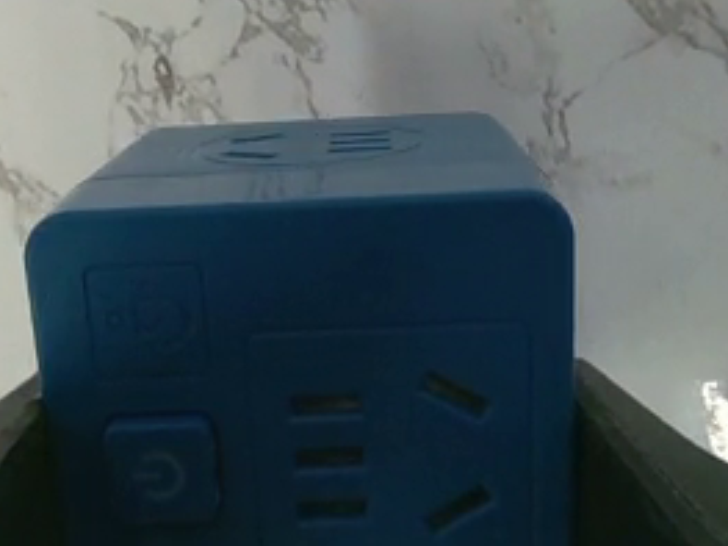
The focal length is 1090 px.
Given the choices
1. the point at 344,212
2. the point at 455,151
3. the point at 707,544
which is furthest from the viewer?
the point at 455,151

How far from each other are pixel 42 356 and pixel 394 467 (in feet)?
0.129

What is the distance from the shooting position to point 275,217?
110 millimetres

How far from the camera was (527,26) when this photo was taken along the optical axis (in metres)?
0.194

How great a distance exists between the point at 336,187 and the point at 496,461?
0.034m

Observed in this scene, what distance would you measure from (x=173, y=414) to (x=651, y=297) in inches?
4.07

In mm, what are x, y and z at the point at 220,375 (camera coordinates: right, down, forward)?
(-15, 11, 114)

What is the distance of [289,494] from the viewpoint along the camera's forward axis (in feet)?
0.385

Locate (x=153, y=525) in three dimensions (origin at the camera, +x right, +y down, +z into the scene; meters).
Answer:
(-0.023, 0.028, 0.119)

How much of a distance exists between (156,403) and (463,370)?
33 millimetres

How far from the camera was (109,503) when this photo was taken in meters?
0.119

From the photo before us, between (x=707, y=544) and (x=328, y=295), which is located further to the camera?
(x=328, y=295)

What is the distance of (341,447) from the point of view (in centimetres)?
11.6

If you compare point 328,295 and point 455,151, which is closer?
point 328,295

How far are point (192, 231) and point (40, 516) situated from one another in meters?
0.035

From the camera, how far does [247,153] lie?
0.462 feet

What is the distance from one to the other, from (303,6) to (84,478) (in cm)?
12.7

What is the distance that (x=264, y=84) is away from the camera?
0.743 ft

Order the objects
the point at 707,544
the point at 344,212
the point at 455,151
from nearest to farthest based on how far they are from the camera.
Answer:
the point at 707,544
the point at 344,212
the point at 455,151

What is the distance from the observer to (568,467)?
4.63 inches

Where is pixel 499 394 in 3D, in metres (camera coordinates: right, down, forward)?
(0.014, 0.013, 0.114)

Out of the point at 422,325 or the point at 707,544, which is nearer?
the point at 707,544

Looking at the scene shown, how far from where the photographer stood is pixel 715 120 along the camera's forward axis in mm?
180
